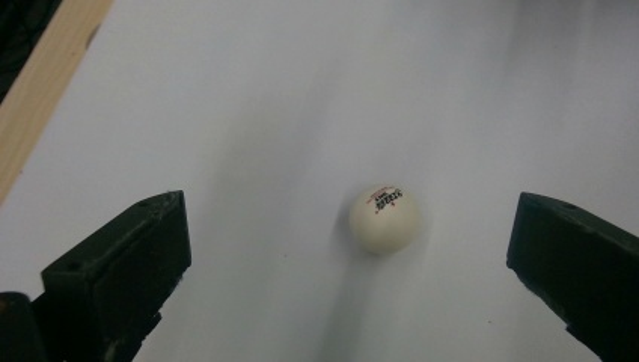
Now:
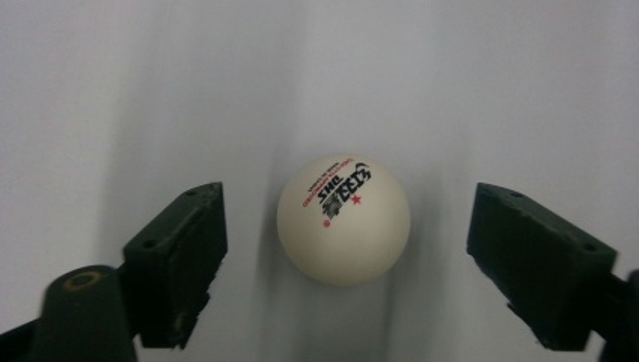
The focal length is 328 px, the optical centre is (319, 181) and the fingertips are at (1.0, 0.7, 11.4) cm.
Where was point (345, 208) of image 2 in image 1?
[386, 207]
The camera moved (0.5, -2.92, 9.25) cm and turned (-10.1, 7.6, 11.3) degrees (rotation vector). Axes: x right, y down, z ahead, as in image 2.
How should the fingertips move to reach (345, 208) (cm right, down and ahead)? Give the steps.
Same point in image 1: (386, 207)
Lens distortion: small
With the camera's turn undone = (386, 207) rotated by (10.1, -7.6, -11.3) degrees = (340, 140)
Parallax in y = 140 − 208 = -68 px
Pixels from centre = 140 − 181 = -41 px
Depth = (focal length × move down − pixels from centre × move ahead) / parallax = (328 × (-2.92) − (-41) × 9.25) / (-68) = (-957.76 − (-379.25)) / (-68) = -578.51 / (-68) = 8.5 cm
Right of the camera = (x − centre x) × depth / focal length = (345 − 319) × 8.5 / 328 = 0.7 cm
Down from the camera = (y − centre y) × depth / focal length = (208 − 181) × 8.5 / 328 = 0.7 cm
From the fingertips = (right, down, depth) − fingertips = (0.7, 0.7, 8.5) − (1.0, 0.7, 11.4) = (-0.3, 0.0, -2.9) cm
Would closing now pinch that exact spot? maybe
